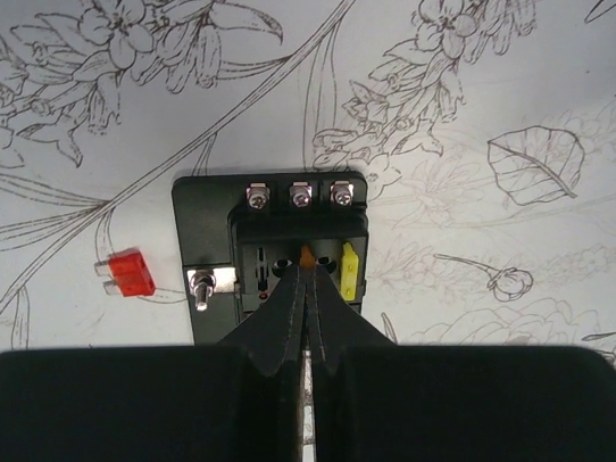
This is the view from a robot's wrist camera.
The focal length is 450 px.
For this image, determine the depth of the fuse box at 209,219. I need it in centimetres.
16.4 centimetres
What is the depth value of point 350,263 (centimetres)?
15.8 centimetres
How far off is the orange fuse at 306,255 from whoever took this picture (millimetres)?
156 millimetres
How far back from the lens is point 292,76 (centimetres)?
14.5 centimetres
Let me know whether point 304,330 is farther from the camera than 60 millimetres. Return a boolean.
true
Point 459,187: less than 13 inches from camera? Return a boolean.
true
